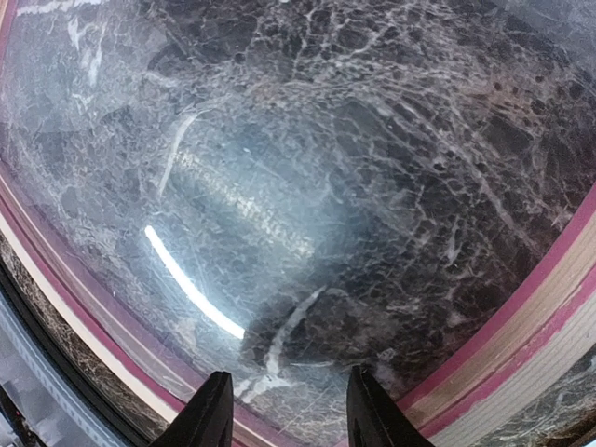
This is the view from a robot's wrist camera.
Input: depth of the point at 387,160
Measure in millimeters.
Output: 78 millimeters
Input: I'd like the distance from the camera to the point at 116,299. Measure in millimeters.
Output: 134 millimeters
Input: please estimate depth for the point at 318,51
Measure in millimeters.
Output: 76 millimeters
Input: i need the depth for the point at 42,216
Measure in millimeters.
Output: 145 millimeters
Input: Depth estimate for the point at 80,268, please. Measure in millimeters.
Output: 136 millimeters
Input: camera to the point at 37,125 distance pls
Measure in millimeters.
Output: 129 millimeters
Input: Can you estimate how far the point at 80,268 is from the point at 35,83? Measure in millimeters.
Output: 105 millimeters
Input: distance from camera to the point at 35,83? Measure in millimeters.
Output: 123 millimeters
